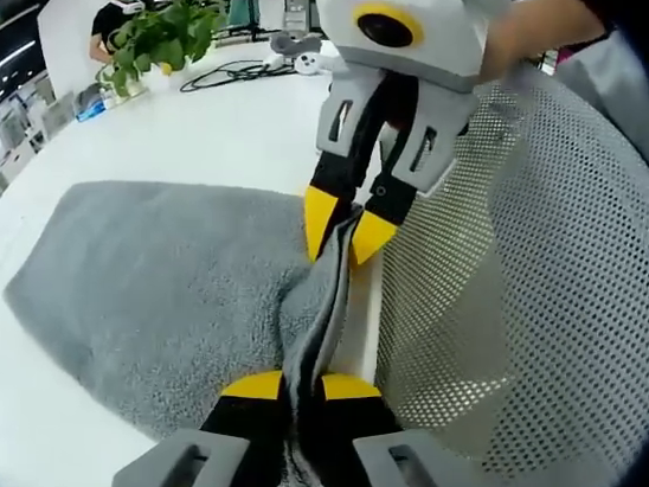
- is the point at (348, 166) behind the point at (206, 219) depth-wise
(A) Yes (B) No
- (B) No
- Let me know the depth of the point at (426, 113).
(A) 11 cm (B) 7 cm (C) 5 cm
- (A) 11 cm
- camera to the point at (149, 186) distance pls
(A) 13 cm (B) 20 cm (C) 9 cm (D) 6 cm
- (B) 20 cm
- At what distance from the camera does the point at (141, 141) appear?
(A) 76 cm (B) 48 cm (C) 30 cm
- (C) 30 cm
- what is distance of the point at (169, 390) to the camera
(A) 17 cm (B) 9 cm (C) 31 cm (D) 55 cm
- (B) 9 cm
